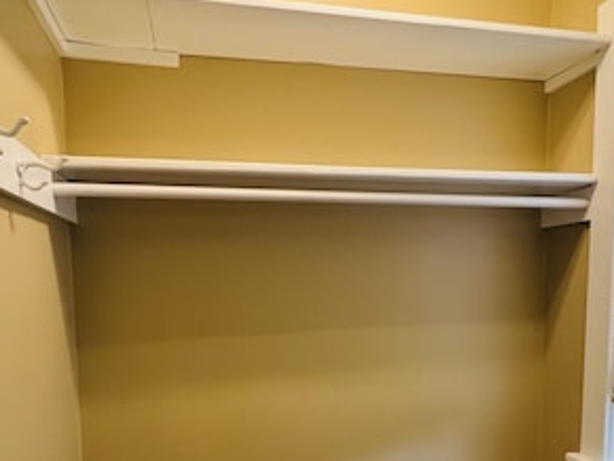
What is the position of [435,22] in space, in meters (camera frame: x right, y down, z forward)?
(0.32, -0.48, 1.40)

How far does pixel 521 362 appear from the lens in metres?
1.65

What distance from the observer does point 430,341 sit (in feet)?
5.29

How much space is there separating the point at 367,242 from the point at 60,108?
2.88 feet

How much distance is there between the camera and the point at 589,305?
1.45 metres

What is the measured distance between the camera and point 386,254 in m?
1.61

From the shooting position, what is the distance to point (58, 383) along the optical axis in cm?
124

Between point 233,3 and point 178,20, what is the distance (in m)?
0.16

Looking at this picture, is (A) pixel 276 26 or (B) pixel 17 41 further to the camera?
(A) pixel 276 26

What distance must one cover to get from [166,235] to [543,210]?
115 cm

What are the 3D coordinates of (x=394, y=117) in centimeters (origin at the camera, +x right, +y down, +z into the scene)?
(27, -31, 167)

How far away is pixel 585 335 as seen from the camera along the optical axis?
4.78 ft

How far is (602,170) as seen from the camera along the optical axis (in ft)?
4.80

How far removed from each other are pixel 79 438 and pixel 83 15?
105 centimetres

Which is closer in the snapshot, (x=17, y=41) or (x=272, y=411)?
(x=17, y=41)

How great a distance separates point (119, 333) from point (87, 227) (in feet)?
0.96

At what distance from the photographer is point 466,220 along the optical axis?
1657 millimetres

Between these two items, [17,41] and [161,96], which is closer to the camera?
[17,41]

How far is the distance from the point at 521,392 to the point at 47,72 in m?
1.61

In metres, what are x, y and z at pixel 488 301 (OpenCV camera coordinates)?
(0.59, 0.24, 1.65)

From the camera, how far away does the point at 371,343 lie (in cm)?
158
